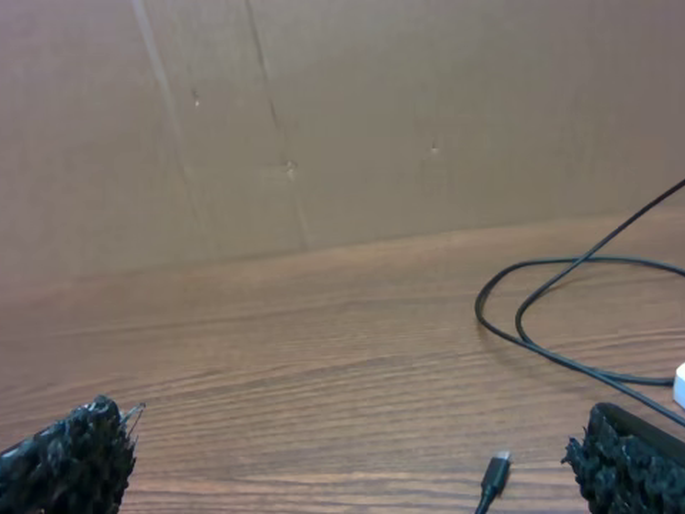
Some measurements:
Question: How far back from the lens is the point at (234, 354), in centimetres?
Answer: Roughly 46.6 centimetres

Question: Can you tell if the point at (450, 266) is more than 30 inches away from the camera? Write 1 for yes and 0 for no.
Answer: 0

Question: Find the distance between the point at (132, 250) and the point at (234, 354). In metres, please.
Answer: Roughly 0.339 metres

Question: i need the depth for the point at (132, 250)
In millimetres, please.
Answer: Roughly 710 millimetres

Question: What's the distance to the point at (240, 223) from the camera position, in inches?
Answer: Roughly 26.2 inches

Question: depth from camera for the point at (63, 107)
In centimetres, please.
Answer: Roughly 63.3 centimetres

